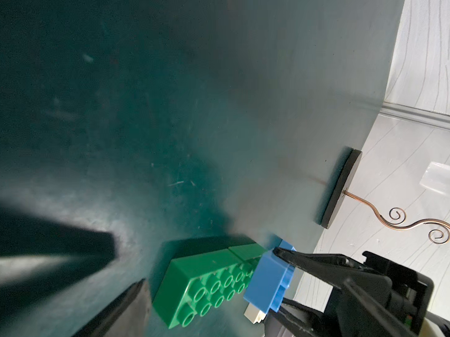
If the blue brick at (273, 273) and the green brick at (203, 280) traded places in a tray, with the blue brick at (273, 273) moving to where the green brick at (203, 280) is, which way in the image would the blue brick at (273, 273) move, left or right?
Left.

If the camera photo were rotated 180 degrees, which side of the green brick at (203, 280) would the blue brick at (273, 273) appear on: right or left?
Left.

